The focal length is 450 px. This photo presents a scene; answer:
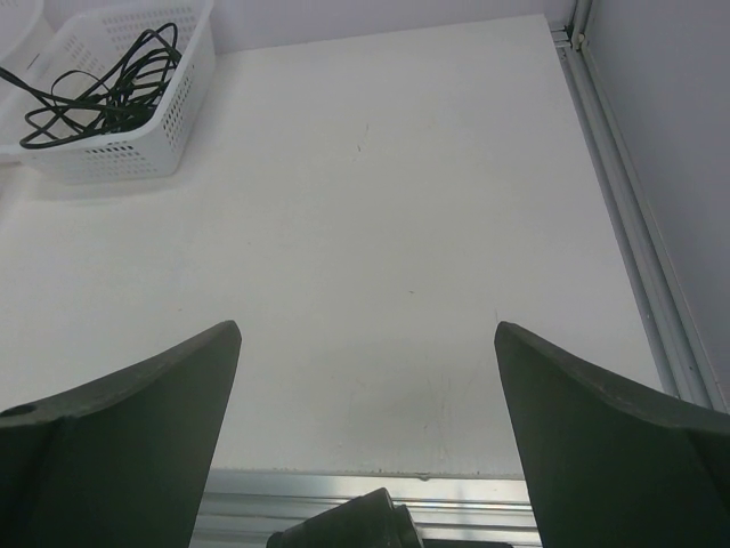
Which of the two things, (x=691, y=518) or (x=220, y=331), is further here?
(x=220, y=331)

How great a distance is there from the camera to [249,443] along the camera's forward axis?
0.417m

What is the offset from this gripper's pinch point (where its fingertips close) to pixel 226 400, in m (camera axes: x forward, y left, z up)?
(-0.009, 0.043, -0.020)

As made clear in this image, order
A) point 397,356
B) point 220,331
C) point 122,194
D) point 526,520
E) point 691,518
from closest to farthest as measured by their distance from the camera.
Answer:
point 691,518
point 220,331
point 526,520
point 397,356
point 122,194

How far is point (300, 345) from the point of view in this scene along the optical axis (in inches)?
18.26

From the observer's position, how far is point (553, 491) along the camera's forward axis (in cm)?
10.2

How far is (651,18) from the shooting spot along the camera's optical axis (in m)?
0.517

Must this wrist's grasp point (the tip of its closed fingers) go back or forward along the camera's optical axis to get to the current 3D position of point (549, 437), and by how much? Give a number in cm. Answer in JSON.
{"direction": "back", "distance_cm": 4.5}

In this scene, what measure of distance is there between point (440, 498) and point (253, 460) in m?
0.171

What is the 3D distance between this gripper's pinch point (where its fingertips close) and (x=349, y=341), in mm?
312

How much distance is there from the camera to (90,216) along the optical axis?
0.624 meters

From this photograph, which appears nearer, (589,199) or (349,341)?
(349,341)

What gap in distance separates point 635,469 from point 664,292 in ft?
1.521

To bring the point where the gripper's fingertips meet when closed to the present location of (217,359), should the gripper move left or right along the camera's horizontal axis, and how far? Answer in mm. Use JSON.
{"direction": "left", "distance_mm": 42}

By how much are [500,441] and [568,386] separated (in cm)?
32.2

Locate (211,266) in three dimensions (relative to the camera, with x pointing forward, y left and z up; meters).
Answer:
(0.540, 0.188, 0.016)

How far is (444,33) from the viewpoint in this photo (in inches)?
29.17

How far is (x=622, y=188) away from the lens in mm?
532

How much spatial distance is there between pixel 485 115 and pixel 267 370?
0.444 meters

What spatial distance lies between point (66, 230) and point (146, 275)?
17.5cm

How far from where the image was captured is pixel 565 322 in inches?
17.02

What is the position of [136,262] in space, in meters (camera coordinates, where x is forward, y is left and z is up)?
(0.564, 0.293, 0.023)

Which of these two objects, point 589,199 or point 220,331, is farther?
point 589,199

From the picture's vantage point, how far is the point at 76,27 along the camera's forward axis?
0.741m

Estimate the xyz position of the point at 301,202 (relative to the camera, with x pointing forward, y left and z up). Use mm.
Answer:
(575, 84, 100)

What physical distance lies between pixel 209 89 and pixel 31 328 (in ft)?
1.514

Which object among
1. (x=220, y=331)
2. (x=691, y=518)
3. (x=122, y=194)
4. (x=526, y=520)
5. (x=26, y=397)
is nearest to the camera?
(x=691, y=518)
